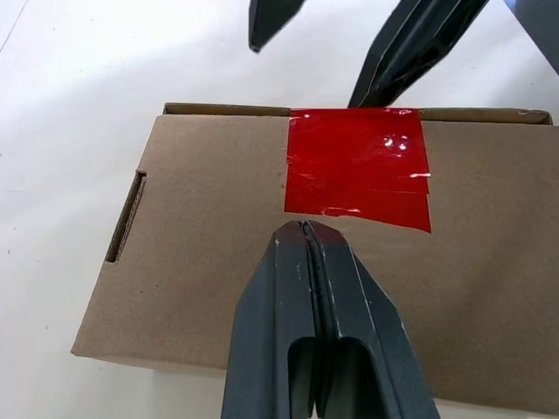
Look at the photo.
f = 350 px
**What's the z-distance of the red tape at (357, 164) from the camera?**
0.111 meters.

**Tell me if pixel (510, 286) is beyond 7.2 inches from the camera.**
No.

